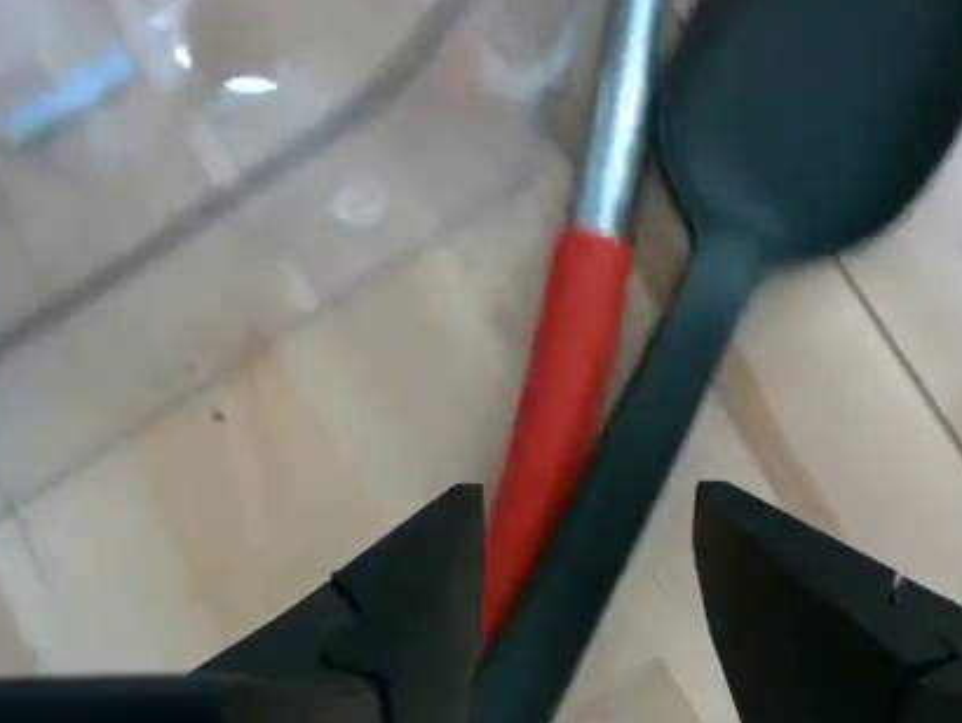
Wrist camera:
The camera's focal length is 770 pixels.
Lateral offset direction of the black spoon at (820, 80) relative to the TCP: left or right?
My answer: right.
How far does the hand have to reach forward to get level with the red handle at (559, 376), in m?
About 0.069 m, forward only.
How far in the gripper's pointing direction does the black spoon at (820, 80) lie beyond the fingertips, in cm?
10.3 cm or so.
